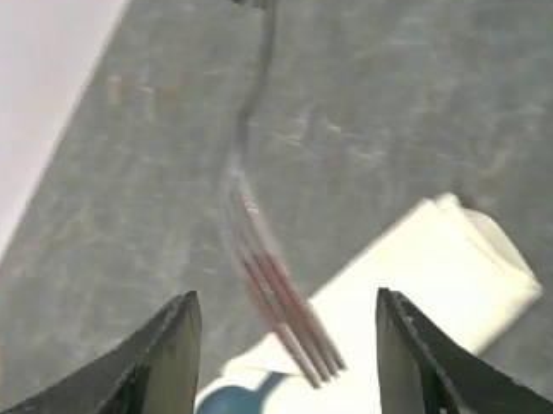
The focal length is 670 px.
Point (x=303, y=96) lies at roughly 47.5 cm from the camera.
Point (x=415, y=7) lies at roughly 43.7 cm from the camera.
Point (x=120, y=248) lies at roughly 55.2 cm from the camera.
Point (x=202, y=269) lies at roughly 48.4 cm from the camera.
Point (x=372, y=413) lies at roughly 33.7 cm from the camera.
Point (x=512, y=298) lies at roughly 30.6 cm from the camera.
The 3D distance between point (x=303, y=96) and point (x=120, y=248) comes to 20.0 cm.
